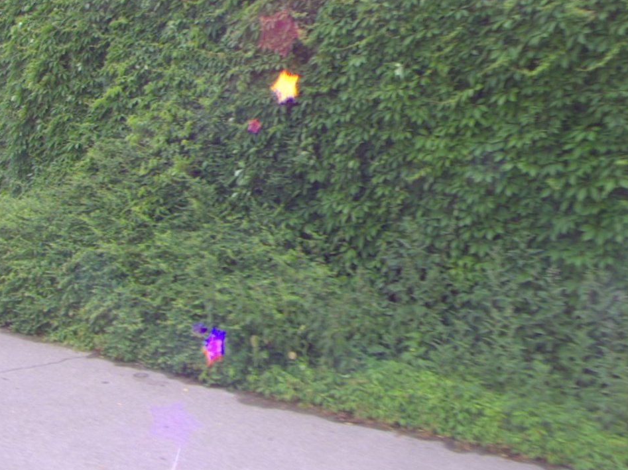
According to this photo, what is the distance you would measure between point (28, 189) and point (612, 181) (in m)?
5.82

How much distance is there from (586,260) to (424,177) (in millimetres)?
1413

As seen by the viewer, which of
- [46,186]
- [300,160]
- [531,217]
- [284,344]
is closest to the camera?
[284,344]

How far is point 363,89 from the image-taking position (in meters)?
6.13

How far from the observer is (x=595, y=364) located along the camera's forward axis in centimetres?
501

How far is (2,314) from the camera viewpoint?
622 cm

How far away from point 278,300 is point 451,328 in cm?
146

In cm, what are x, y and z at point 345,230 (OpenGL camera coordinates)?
(27, 4, -616)

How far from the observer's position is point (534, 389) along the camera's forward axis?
4.85 metres

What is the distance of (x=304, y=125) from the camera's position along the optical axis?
21.3 feet

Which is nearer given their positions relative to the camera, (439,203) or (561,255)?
(561,255)

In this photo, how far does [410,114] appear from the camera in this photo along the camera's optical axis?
5.92 metres

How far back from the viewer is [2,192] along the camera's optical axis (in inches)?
346

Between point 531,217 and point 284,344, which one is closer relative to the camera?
point 284,344

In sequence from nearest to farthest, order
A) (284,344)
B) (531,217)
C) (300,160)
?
1. (284,344)
2. (531,217)
3. (300,160)

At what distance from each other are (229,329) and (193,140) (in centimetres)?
258

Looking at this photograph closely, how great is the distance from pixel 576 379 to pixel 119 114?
5340 millimetres

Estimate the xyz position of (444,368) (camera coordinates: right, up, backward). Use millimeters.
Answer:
(979, -984, -5205)

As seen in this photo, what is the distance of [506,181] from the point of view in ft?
18.5

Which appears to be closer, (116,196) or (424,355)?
(424,355)

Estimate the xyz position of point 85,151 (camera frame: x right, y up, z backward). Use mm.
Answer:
(-2786, 977, -7661)

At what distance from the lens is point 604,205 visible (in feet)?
17.2

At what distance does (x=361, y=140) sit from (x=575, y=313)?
2.24m
